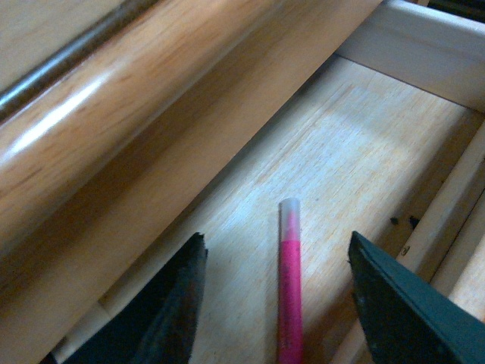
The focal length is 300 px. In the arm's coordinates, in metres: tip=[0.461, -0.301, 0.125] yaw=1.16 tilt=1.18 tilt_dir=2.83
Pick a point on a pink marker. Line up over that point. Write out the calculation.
Pink marker: at (289, 288)
Going straight down, the gripper lands at: (295, 327)
Offset right in the image ~ -0.002 m
Offset up in the image ~ 0.025 m
Image right, in the arm's axes = (cos(yaw), sin(yaw)) = (cos(1.16), sin(1.16)) = (0.399, 0.917)
Image up, in the arm's axes = (-sin(yaw), cos(yaw)) = (-0.917, 0.399)
Move = offset right * image right + offset up * image up = -0.002 * (0.399, 0.917) + 0.025 * (-0.917, 0.399) = (-0.024, 0.008) m
New position = tip + move = (0.461, -0.301) + (-0.024, 0.008) = (0.437, -0.293) m
Distance to move = sqrt((-0.024)**2 + 0.008**2) = 0.025 m
Lined up before moving (within 0.02 m)? 0.025 >= 0.02, so no
